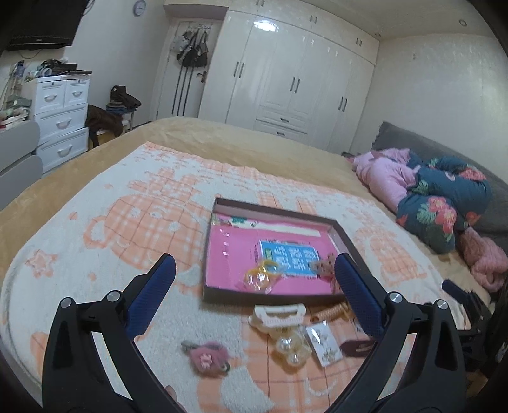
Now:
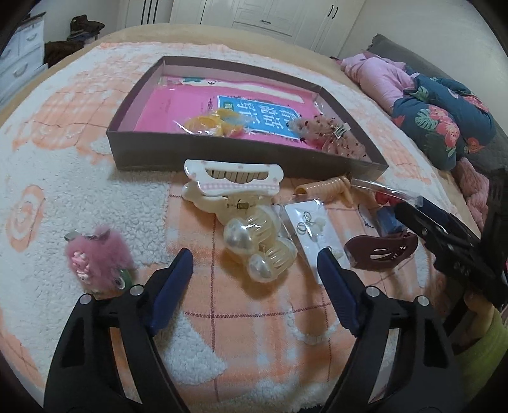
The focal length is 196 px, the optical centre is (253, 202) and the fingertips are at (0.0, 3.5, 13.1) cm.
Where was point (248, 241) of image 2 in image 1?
[288, 348]
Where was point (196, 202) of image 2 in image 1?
[258, 327]
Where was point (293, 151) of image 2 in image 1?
[312, 296]
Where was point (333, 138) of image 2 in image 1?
[339, 274]
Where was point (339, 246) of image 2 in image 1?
[336, 346]
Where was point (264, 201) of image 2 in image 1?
[295, 327]
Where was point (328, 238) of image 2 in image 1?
[329, 343]
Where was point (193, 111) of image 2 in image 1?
[246, 261]
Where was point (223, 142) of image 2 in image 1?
[274, 296]
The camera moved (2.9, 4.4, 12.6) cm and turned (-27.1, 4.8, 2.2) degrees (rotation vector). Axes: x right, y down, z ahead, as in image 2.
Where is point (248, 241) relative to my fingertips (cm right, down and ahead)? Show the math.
Same point in image 1: (288, 348)
Lens distortion: too large to triangulate
Estimated depth ≈ 10.5 cm
Right of the camera = (x - centre x) · depth / focal length = (248 - 253) · 10.5 / 196 = -0.3 cm
Down from the camera = (y - centre y) · depth / focal length = (241 - 202) · 10.5 / 196 = 2.1 cm
From the fingertips = (right, down, depth) - fingertips = (-0.3, 2.1, 10.5) - (0.0, 3.5, 13.1) = (-0.3, -1.4, -2.6) cm
Is that point where the fingertips would close? no
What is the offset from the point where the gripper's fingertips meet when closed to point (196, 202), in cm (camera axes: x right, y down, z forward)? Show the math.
Same point in image 1: (258, 327)
Lens distortion: too large to triangulate
Estimated depth ≈ 12.6 cm
Right of the camera = (x - centre x) · depth / focal length = (196 - 253) · 12.6 / 196 = -3.7 cm
Down from the camera = (y - centre y) · depth / focal length = (202 - 202) · 12.6 / 196 = 0.0 cm
From the fingertips = (right, down, depth) - fingertips = (-3.7, 0.0, 12.6) - (0.0, 3.5, 13.1) = (-3.7, -3.5, -0.5) cm
Is that point where the fingertips would close? no
